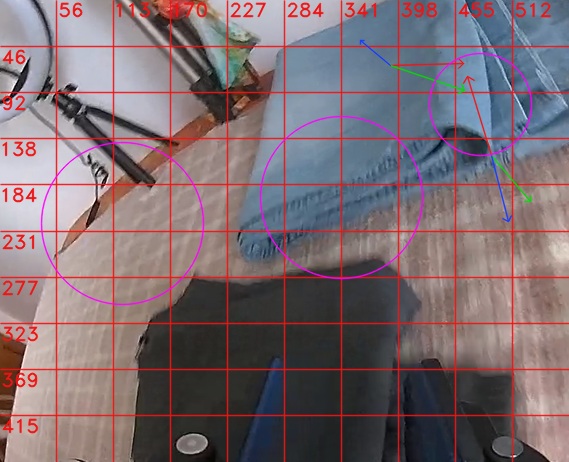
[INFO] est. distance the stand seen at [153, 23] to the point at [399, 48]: 29.1 cm
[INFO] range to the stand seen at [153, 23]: 42.3 cm
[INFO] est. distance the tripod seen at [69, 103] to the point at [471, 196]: 53.9 cm
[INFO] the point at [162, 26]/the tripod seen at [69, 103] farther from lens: the tripod seen at [69, 103]
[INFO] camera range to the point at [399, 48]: 29.5 cm
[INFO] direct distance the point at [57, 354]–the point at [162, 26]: 47.7 cm
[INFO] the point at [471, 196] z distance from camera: 23.0 cm
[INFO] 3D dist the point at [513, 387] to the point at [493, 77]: 17.7 cm
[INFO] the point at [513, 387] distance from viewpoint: 15.9 cm
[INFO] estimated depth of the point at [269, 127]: 37.4 cm
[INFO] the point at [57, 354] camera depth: 54.8 cm
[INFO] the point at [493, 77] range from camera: 21.7 cm
